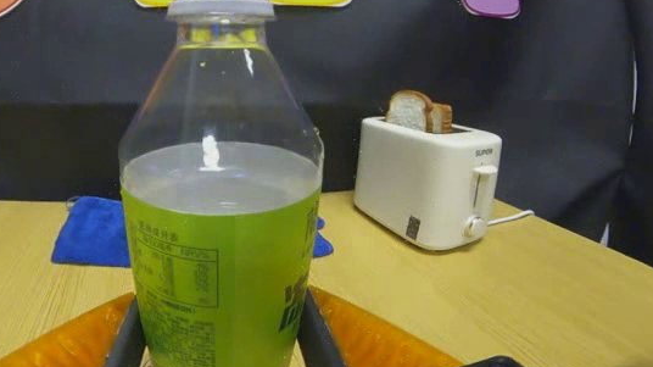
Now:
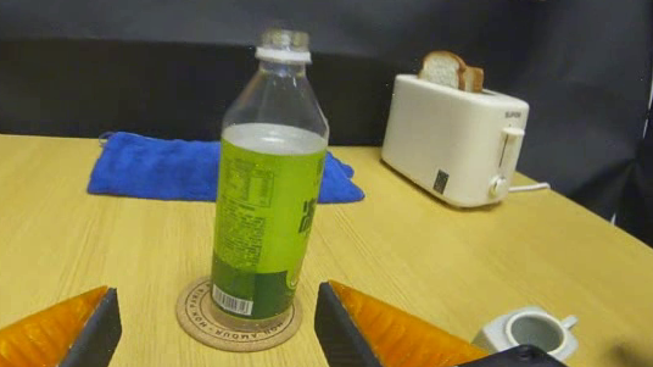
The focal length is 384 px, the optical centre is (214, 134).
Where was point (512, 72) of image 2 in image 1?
[485, 96]
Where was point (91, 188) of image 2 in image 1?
[56, 256]
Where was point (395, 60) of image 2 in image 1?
[360, 102]
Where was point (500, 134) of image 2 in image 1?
[471, 174]
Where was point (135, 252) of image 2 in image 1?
hidden
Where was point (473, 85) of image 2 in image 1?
[441, 123]
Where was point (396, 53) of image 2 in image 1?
[360, 94]
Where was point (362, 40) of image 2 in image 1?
[324, 84]
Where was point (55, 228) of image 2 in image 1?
[20, 300]
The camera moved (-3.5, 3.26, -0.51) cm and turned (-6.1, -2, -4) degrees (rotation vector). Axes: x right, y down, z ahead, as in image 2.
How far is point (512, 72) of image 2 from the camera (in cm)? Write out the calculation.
Match in image 1: (485, 96)
Lens distortion: too large to triangulate
Depth ~ 56.5 cm
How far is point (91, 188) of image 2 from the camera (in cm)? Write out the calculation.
Match in image 1: (56, 256)
Lens distortion: too large to triangulate
Depth ~ 40.9 cm
